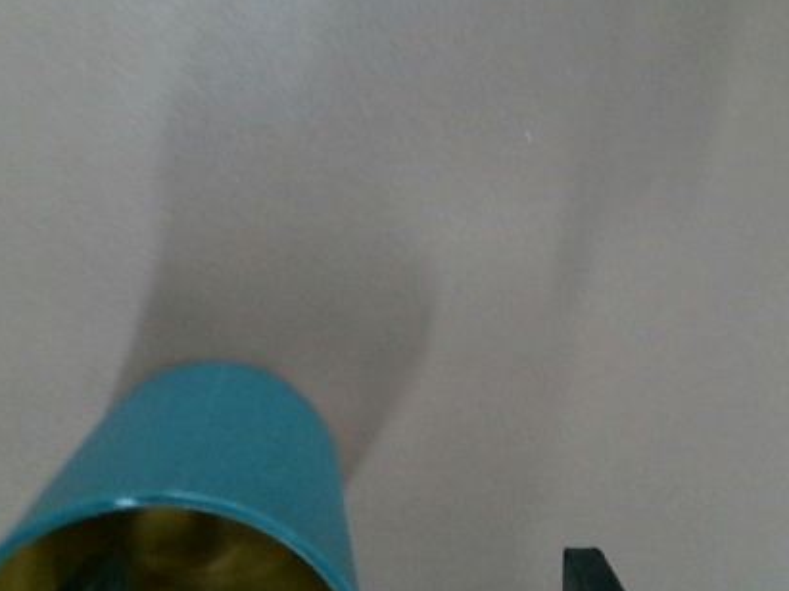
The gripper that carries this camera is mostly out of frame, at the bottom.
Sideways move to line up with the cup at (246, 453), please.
1.9 centimeters to the left
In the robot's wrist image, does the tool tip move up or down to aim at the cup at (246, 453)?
up
